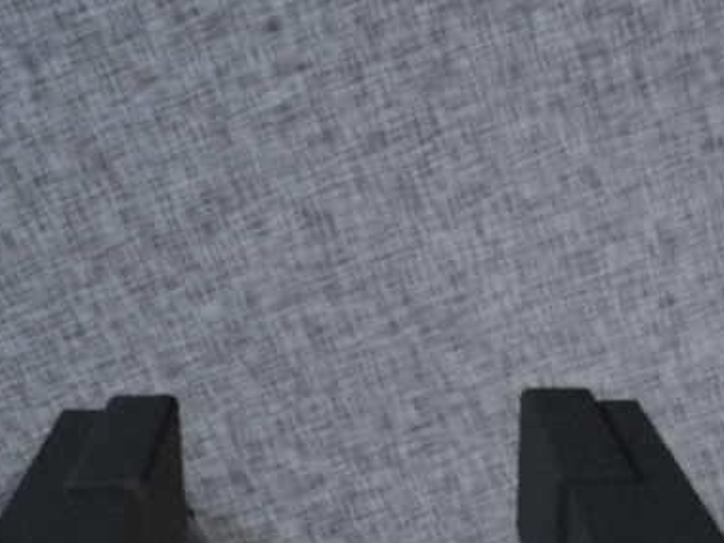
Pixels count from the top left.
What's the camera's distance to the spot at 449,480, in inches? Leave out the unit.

15.7

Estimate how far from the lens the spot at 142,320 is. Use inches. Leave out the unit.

14.6

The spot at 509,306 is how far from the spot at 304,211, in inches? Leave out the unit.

3.3

